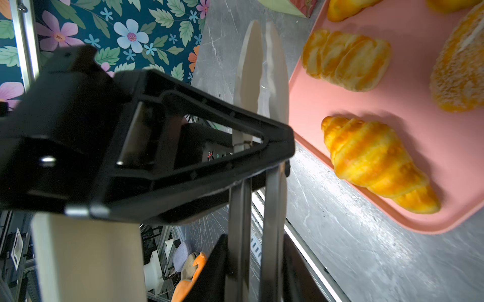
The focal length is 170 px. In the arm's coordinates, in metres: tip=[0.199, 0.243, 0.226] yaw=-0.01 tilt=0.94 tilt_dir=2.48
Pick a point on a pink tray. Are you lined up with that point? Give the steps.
Pink tray: pixel (442, 137)
Spot straight below the gripper: (359, 190)
Offset right in the image ≈ 0.079 m
Offset up in the image ≈ 0.063 m
Image right, in the arm's axes = (cos(yaw), sin(yaw)) = (cos(-0.01), sin(-0.01)) = (1.000, -0.010)
Image up, in the arm's axes = (-sin(yaw), cos(yaw)) = (0.010, 1.000)
Move = offset right × image right + offset up × image up = 0.079 × (1.000, -0.010) + 0.063 × (0.010, 1.000) = (0.080, 0.062) m
New position = tip + move = (0.199, 0.243) + (0.080, 0.062) = (0.279, 0.305) m
Length of the move = √(0.080² + 0.062²) = 0.101 m
Lined up (within 0.02 m)? 0.101 ≥ 0.02, so no
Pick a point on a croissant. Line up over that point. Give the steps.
Croissant: pixel (372, 160)
Spot straight below the gripper: (359, 190)
Offset right in the image ≈ 0.024 m
Offset up in the image ≈ 0.039 m
Image right, in the arm's axes = (cos(yaw), sin(yaw)) = (cos(-0.01), sin(-0.01)) = (1.000, -0.010)
Image up, in the arm's axes = (-sin(yaw), cos(yaw)) = (0.010, 1.000)
Move = offset right × image right + offset up × image up = 0.024 × (1.000, -0.010) + 0.039 × (0.010, 1.000) = (0.024, 0.039) m
New position = tip + move = (0.199, 0.243) + (0.024, 0.039) = (0.223, 0.282) m
Length of the move = √(0.024² + 0.039²) = 0.046 m
Lined up before moving (within 0.02 m)? 0.046 ≥ 0.02, so no
